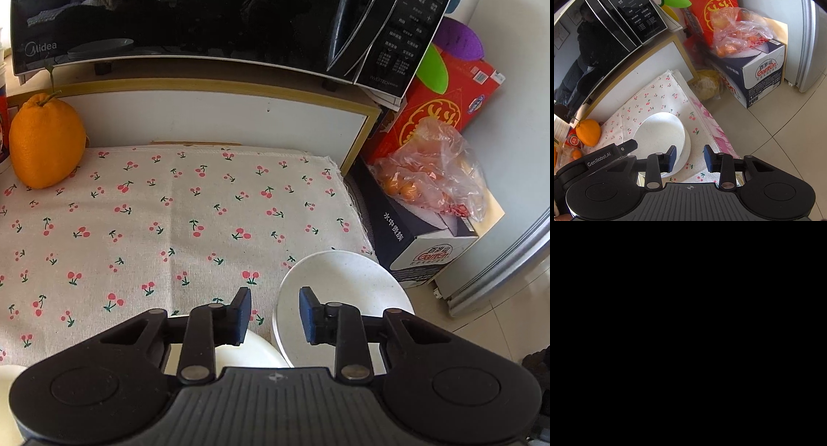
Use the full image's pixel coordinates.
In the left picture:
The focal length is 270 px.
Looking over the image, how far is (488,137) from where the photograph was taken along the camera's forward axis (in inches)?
18.17

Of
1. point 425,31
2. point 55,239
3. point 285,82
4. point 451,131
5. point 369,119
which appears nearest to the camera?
point 55,239

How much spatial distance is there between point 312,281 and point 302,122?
22.9 cm

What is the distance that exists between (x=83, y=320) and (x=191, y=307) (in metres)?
0.085

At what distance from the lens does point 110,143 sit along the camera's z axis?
0.276 metres

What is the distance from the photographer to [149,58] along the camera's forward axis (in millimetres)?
261

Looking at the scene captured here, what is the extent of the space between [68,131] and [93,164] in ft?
0.181

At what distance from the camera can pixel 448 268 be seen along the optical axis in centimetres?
60.5

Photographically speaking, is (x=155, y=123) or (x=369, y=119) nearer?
(x=155, y=123)

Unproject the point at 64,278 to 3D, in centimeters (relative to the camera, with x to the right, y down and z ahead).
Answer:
(-16.6, 4.2, 16.3)

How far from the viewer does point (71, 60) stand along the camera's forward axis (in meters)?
0.158

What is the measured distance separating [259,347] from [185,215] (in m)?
0.142

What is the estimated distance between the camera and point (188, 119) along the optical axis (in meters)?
0.290

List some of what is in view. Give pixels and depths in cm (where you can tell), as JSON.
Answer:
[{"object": "cherry-print cloth", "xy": [189, 215], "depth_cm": 23.7}, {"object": "white bowl", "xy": [345, 299]}]

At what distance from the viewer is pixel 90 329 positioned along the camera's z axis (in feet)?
0.486

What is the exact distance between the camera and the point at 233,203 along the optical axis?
262 millimetres

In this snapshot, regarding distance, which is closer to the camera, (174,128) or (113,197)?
(113,197)

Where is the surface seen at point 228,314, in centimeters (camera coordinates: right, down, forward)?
(-1.8, 3.6, 10.2)
